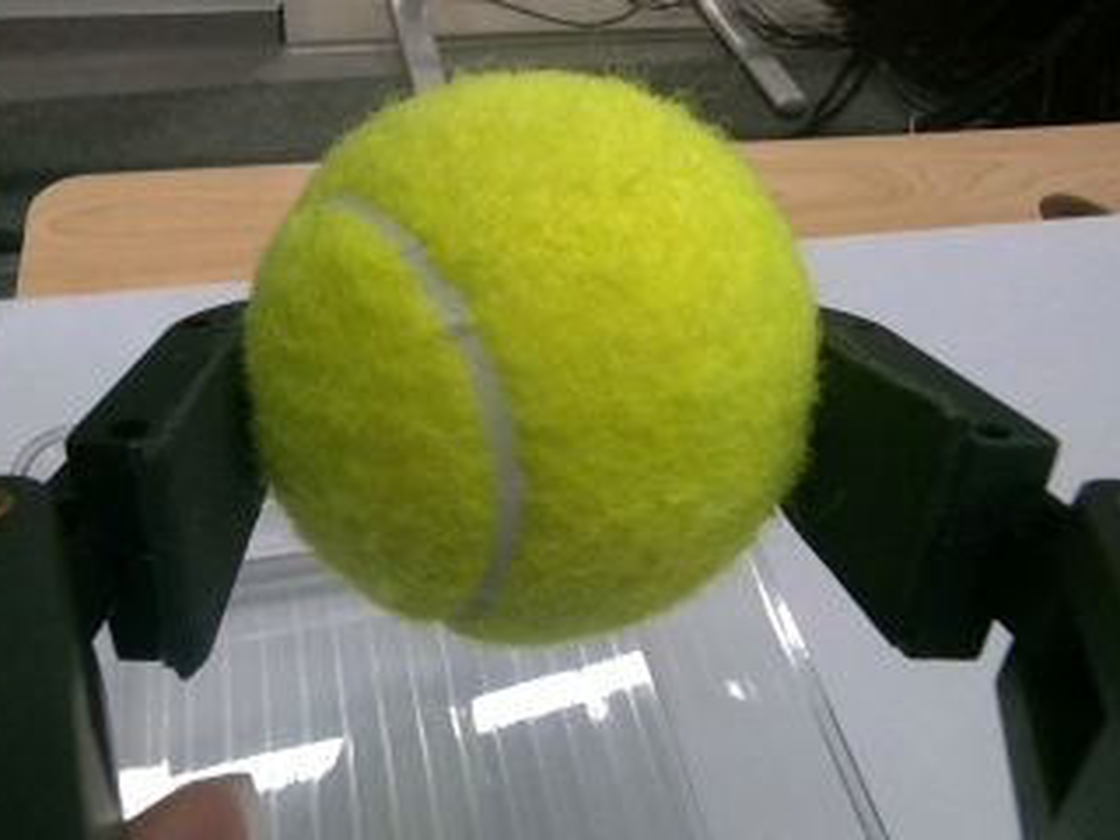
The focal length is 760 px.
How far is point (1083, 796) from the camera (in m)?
0.06
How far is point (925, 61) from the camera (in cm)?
168.9
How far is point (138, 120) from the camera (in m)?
1.39
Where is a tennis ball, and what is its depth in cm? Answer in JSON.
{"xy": [533, 323], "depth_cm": 7.3}
